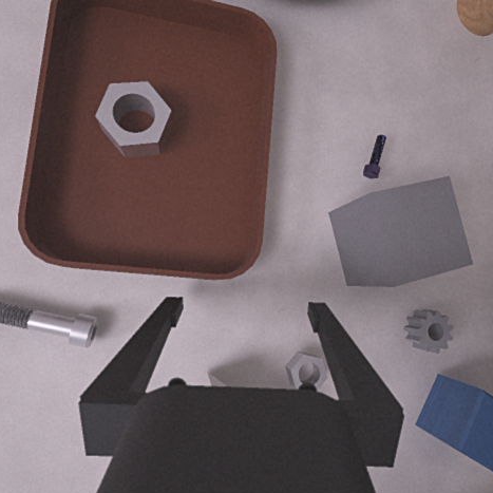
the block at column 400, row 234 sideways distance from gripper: Right: 75 mm
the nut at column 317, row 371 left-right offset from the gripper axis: Right: 40 mm
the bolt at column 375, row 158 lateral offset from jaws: Right: 80 mm
